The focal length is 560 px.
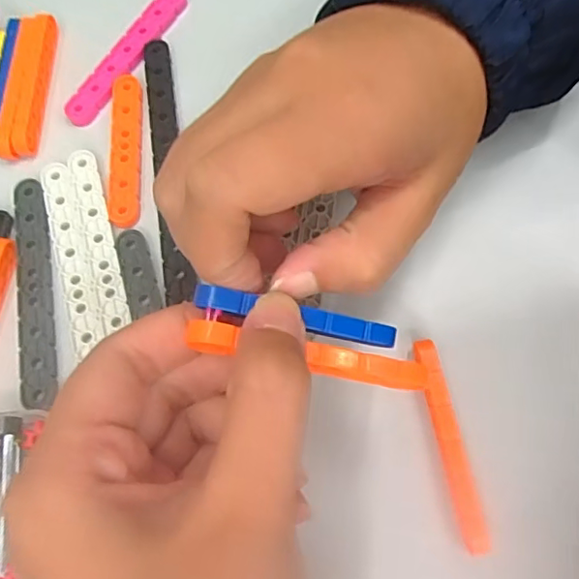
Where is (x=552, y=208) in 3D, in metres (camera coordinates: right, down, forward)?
(0.111, -0.034, 0.238)

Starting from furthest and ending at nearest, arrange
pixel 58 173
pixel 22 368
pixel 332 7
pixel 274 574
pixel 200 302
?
1. pixel 58 173
2. pixel 22 368
3. pixel 332 7
4. pixel 200 302
5. pixel 274 574

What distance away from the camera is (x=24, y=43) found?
26.0cm

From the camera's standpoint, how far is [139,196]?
0.795ft

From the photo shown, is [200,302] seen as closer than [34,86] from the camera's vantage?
Yes

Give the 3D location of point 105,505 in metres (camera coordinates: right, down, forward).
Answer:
(-0.041, 0.048, 0.124)

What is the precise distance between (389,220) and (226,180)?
0.052m

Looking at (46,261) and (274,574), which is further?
(46,261)

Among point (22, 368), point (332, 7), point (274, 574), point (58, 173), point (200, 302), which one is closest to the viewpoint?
point (274, 574)

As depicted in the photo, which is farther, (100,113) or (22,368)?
(100,113)

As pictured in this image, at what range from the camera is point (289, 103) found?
0.138 metres

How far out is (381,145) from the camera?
0.141 m

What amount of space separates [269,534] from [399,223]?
0.088 m

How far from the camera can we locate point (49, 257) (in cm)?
23.2

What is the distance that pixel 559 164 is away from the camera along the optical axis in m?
0.244

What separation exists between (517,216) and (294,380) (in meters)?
0.151

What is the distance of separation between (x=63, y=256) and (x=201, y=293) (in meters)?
0.105

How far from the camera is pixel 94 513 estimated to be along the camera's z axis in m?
0.121

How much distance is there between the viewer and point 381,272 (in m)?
0.154

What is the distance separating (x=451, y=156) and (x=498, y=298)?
8.3 centimetres

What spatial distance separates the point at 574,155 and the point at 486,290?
76 mm

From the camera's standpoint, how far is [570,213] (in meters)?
0.237

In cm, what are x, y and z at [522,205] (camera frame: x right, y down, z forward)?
(9.9, -3.6, 23.9)
